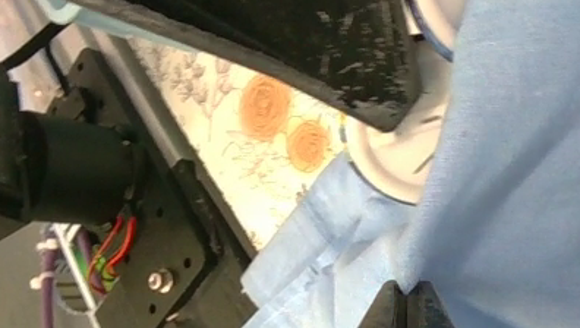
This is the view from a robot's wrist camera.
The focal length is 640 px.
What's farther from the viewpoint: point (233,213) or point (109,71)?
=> Point (109,71).
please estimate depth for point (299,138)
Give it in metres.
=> 0.337 m.
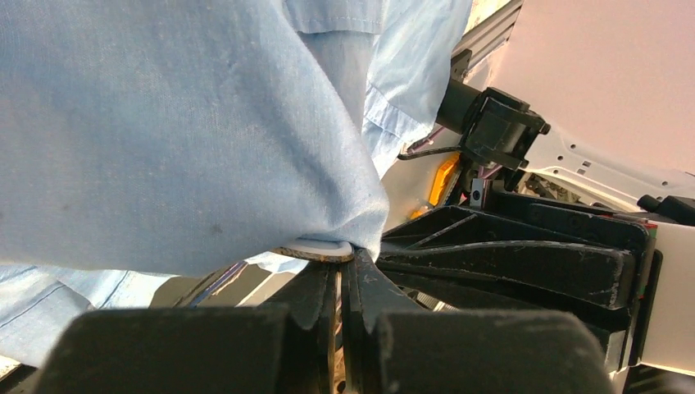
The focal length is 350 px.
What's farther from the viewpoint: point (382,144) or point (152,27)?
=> Point (382,144).
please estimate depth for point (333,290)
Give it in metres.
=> 0.089 m.
